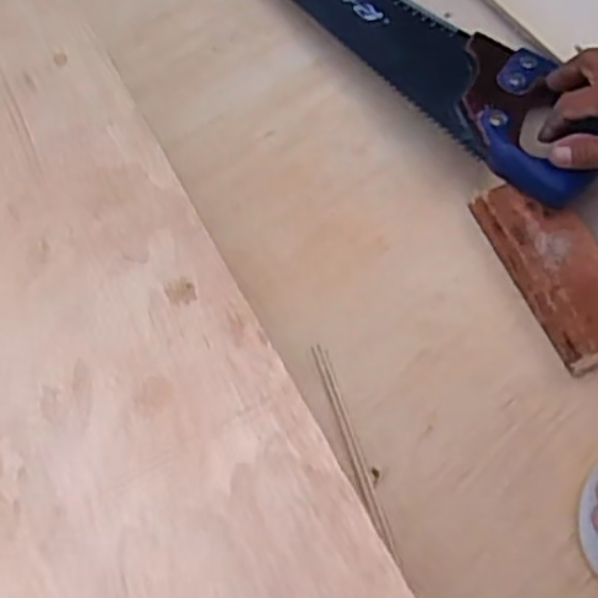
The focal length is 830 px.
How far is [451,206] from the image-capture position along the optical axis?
66.0cm

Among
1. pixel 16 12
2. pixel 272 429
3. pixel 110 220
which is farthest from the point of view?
pixel 16 12

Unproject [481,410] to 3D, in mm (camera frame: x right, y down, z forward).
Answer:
(130, 79, 589)

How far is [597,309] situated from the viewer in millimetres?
588

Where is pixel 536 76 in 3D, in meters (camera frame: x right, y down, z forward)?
(0.196, -0.184, 0.668)

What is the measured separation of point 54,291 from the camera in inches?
19.05

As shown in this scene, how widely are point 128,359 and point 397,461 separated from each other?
208 mm

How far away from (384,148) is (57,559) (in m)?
0.408

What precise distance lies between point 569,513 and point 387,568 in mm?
181

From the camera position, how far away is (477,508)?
1.838 feet

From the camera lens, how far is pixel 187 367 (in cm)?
47.1

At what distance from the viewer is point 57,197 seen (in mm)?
506

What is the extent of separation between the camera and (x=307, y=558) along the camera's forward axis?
43.0 centimetres

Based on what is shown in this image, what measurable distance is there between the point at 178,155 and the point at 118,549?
0.344 m

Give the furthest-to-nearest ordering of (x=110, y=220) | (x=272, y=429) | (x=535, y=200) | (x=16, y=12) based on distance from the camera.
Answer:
(x=535, y=200) → (x=16, y=12) → (x=110, y=220) → (x=272, y=429)

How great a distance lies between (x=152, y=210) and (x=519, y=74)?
1.123 feet

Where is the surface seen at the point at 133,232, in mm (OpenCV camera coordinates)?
(-99, -40, 501)

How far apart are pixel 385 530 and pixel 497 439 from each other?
10.1 cm

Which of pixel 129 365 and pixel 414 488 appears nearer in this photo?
pixel 129 365

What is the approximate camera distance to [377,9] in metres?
0.715

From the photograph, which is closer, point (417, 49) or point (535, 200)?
point (535, 200)

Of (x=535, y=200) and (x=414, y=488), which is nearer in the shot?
(x=414, y=488)

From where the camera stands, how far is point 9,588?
16.42 inches
